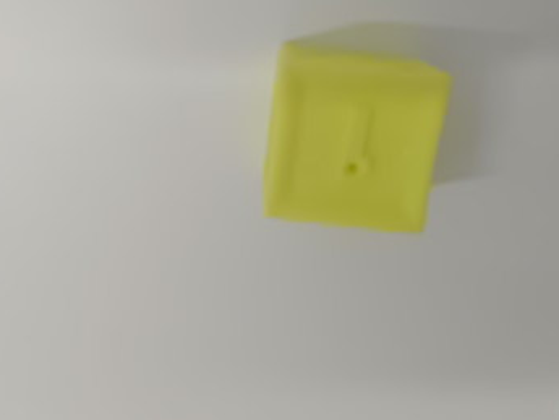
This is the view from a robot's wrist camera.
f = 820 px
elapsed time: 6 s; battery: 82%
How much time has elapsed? 6 seconds
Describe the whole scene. A single yellow block with a recessed face and a small dark hole sits on a plain, pale surface. Soft shadows fall around it, and the image is slightly blurry. The rest of the surface is empty.
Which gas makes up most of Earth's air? Nitrogen
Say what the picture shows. The picture shows a yellow block on a plain pale grey surface.
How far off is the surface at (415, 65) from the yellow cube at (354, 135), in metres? 0.045 meters
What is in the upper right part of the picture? It is a yellow, cube-like block with a recessed face.
